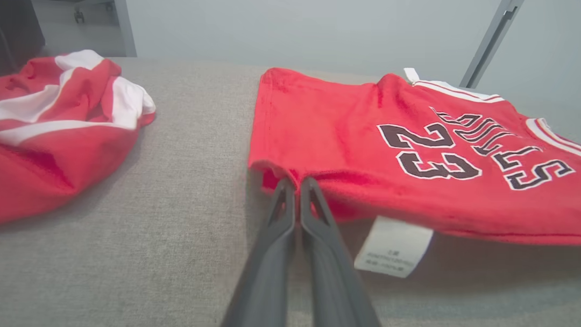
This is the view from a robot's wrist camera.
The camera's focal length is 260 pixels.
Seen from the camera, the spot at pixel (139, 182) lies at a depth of 20.6 centimetres.
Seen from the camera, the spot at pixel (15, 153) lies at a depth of 16.9 centimetres.
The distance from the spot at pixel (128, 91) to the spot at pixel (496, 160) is 36.0 centimetres.
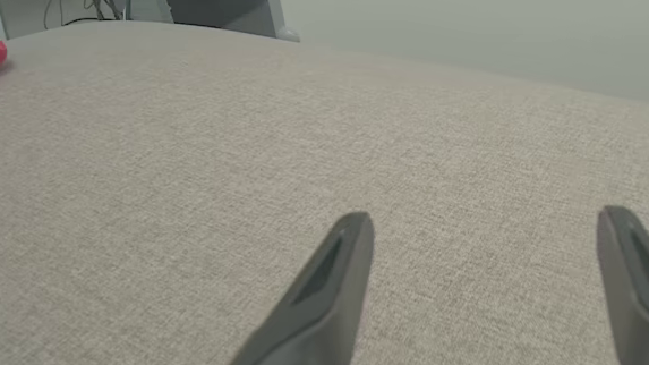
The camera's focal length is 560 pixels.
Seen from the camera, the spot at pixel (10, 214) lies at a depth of 29.0 centimetres.
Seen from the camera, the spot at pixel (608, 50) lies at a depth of 57.7 centimetres.
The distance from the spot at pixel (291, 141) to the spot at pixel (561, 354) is 18.6 centimetres.
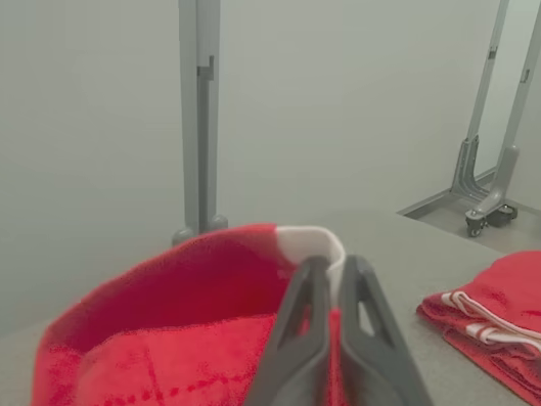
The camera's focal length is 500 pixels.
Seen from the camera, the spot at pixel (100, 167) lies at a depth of 71.6 centimetres.
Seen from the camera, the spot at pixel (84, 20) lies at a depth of 63.6 centimetres.
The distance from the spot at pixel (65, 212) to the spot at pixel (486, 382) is 56.6 centimetres.
